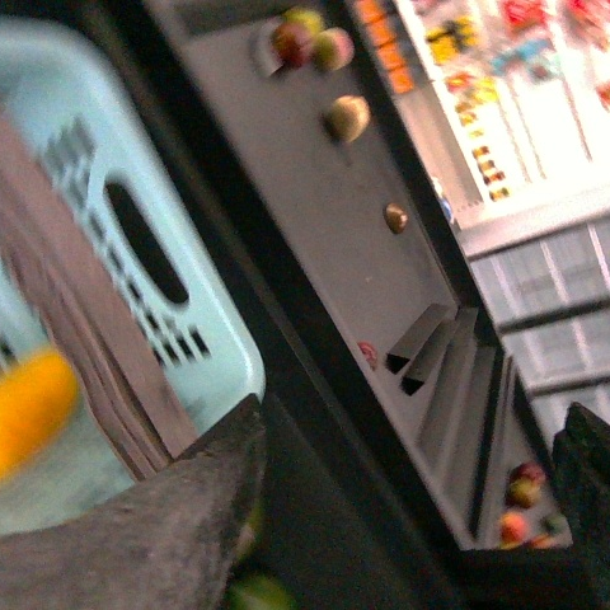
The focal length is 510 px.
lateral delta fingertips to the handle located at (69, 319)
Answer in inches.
Left: 4.2 inches

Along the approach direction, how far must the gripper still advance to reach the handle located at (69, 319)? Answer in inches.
2.5 inches

